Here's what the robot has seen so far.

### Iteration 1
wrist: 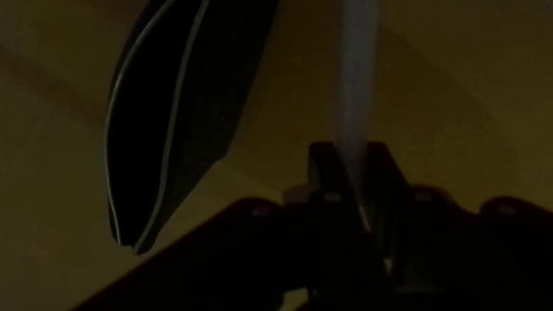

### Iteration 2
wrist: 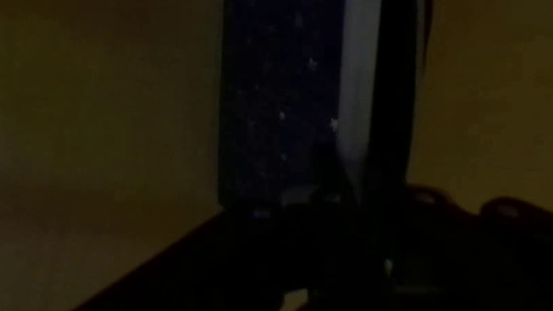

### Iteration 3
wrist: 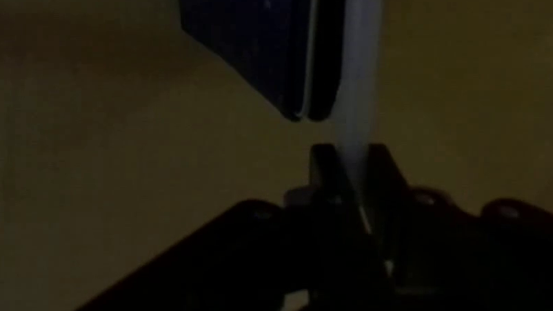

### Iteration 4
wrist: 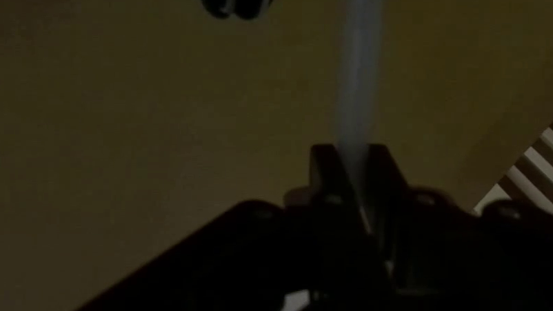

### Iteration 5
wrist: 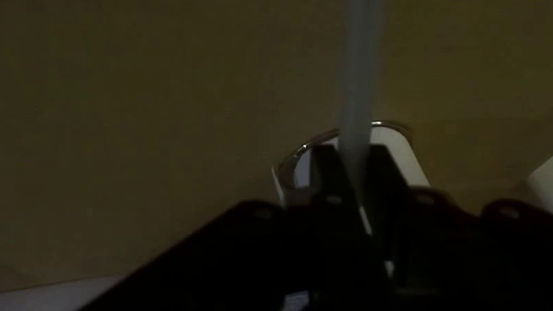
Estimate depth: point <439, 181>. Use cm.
Approx. 63.3 cm

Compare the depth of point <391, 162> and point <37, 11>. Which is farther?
Point <37, 11>

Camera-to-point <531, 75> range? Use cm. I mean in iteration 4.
Approx. 46.3 cm

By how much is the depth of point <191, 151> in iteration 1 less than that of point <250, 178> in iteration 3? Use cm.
11.1 cm

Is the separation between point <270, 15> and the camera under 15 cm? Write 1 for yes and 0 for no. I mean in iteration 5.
0

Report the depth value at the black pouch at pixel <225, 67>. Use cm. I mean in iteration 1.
Approx. 27.6 cm

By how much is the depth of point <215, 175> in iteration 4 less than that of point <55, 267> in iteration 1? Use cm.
20.7 cm

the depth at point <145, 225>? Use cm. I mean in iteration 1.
Approx. 26.5 cm

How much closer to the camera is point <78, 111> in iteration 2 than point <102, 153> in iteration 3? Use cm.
5.2 cm

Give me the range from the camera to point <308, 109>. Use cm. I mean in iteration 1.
Approx. 37.1 cm

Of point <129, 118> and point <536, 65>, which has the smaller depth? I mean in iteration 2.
Point <129, 118>

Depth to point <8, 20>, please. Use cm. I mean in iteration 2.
Approx. 24.3 cm

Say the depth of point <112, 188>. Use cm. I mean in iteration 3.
Approx. 34.1 cm

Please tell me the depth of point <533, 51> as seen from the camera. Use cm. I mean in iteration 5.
Approx. 43.5 cm

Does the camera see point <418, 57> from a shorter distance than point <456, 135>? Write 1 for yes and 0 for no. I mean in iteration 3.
1

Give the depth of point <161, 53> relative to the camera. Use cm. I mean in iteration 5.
Approx. 34.0 cm

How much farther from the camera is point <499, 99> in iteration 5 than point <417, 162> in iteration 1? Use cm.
10.5 cm

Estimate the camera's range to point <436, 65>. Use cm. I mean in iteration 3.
Approx. 36.8 cm

